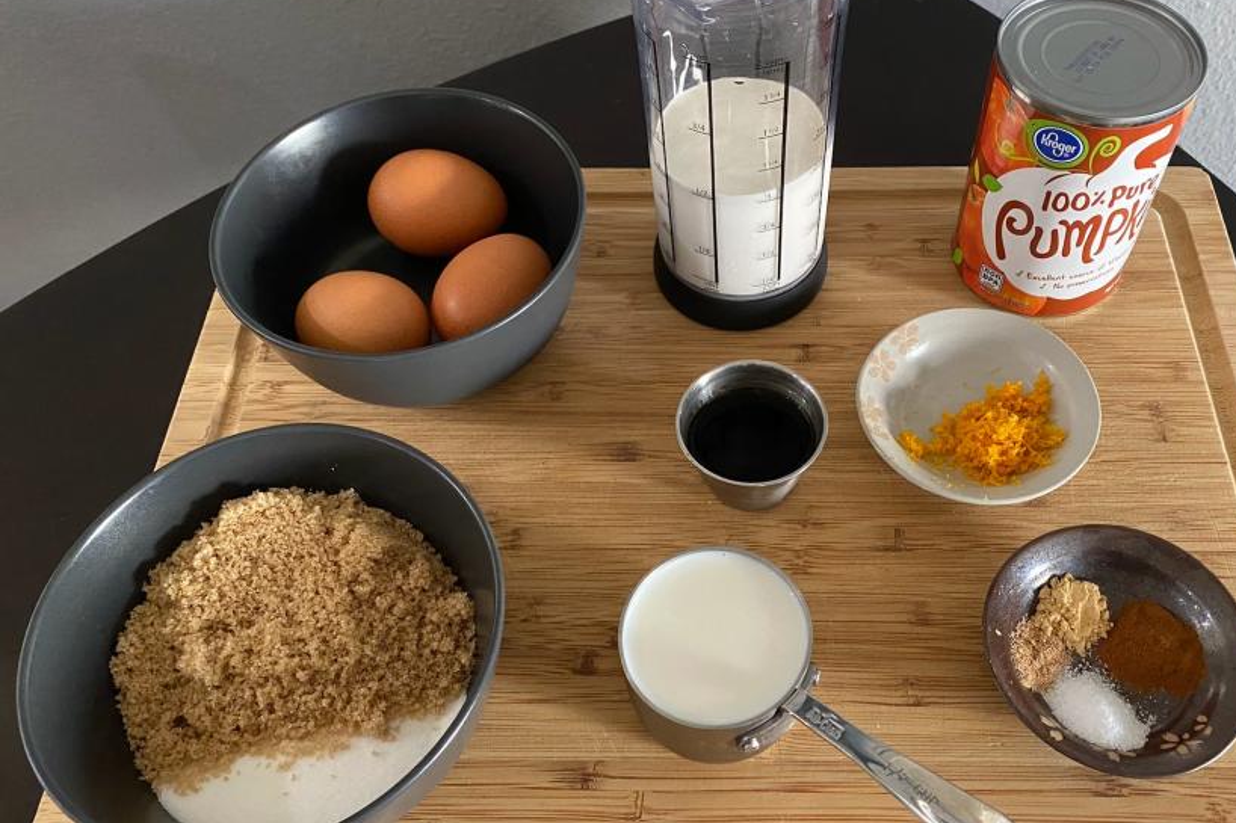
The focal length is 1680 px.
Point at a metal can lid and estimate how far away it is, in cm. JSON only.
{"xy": [1100, 55], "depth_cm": 60.4}
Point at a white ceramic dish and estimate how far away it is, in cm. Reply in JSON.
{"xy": [960, 378], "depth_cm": 65.7}
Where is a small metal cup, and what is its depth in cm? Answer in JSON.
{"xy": [854, 743], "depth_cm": 53.1}
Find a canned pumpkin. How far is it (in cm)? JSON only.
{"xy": [1073, 147], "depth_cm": 59.7}
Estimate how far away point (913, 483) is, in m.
0.625
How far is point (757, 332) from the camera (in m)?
0.675
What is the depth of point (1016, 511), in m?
0.624
